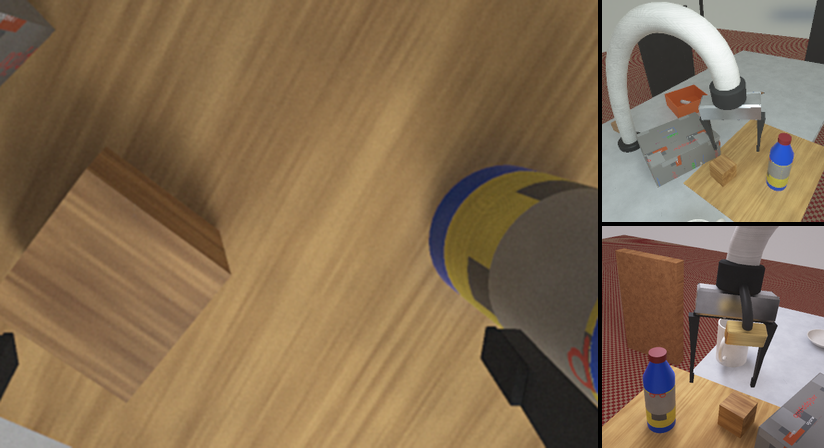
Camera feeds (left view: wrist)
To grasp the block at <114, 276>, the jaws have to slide left.
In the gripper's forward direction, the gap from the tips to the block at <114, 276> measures 1.9 inches.
